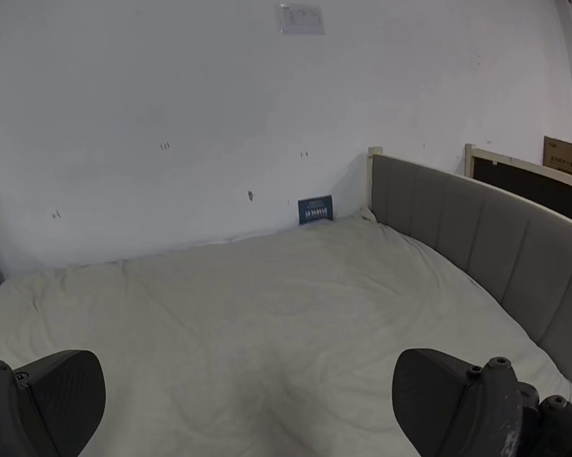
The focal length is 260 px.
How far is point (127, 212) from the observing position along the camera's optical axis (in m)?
1.042

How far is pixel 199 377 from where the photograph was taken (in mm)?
496

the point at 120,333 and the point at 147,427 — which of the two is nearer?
the point at 147,427

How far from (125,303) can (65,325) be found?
0.756 ft

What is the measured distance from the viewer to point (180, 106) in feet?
3.125

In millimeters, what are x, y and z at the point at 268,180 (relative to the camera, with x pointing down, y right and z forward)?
(-219, -79, 1177)

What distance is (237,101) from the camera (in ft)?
3.321

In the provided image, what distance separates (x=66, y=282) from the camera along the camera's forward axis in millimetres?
824

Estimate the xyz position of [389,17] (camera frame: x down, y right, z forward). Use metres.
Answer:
(-1.103, 0.594, 1.018)

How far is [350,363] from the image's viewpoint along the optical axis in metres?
0.516

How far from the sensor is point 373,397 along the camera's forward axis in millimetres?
433

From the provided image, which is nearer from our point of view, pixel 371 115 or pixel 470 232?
pixel 470 232

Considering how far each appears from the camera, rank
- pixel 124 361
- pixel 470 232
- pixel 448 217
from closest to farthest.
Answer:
1. pixel 124 361
2. pixel 470 232
3. pixel 448 217

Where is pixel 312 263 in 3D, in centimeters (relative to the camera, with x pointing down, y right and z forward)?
(12.2, 9.5, 91.7)

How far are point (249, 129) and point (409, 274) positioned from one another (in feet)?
2.789

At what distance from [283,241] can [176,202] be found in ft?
1.677

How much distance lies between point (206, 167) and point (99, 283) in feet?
2.204

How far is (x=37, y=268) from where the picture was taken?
3.198ft

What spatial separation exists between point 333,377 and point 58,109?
56.07 inches

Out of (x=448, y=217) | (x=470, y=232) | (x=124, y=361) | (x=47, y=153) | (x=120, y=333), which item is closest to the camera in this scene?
(x=124, y=361)

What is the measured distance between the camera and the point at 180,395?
17.60 inches

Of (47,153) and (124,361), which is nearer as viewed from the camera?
(124,361)

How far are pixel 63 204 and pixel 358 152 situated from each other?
1479 mm
